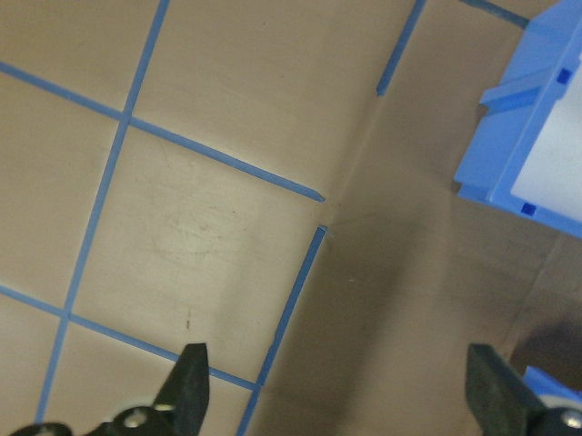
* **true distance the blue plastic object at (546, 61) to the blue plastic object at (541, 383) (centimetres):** 33
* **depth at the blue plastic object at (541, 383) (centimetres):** 45
